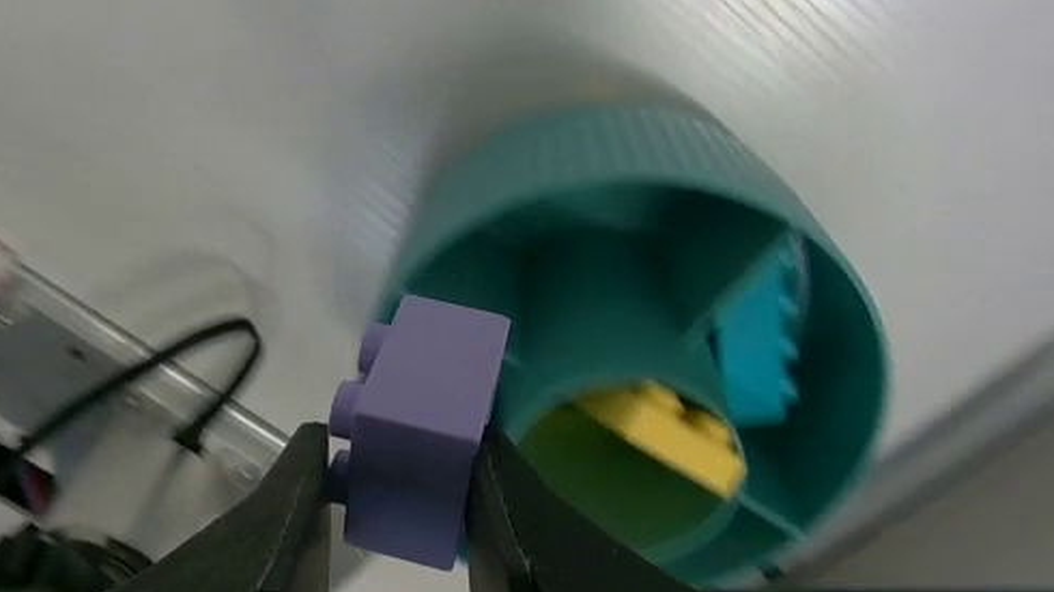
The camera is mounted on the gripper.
Vertical direction in the photo, the round teal dish at pixel [616, 147] to the small purple lego at pixel [426, 431]: down.
Which way the round teal dish at pixel [616, 147] moves to reach the small purple lego at pixel [426, 431], left or right in the image: left.
To place the small purple lego at pixel [426, 431] at the yellow brick at pixel [661, 431], the robot would have to move it horizontally to the right in the image.
The round teal dish at pixel [616, 147] is the target; the vertical direction the cyan brick at pixel [760, 339] needs to travel in the image is up.
compared to the cyan brick at pixel [760, 339], the small purple lego at pixel [426, 431] is more to the left in this shot.
the small purple lego at pixel [426, 431] is the destination; in depth from the camera, the round teal dish at pixel [616, 147] goes closer
the on-screen vertical direction for getting the round teal dish at pixel [616, 147] to the yellow brick at pixel [661, 431] is down
the depth move for the small purple lego at pixel [426, 431] to reach the yellow brick at pixel [661, 431], relative to the camera, is farther
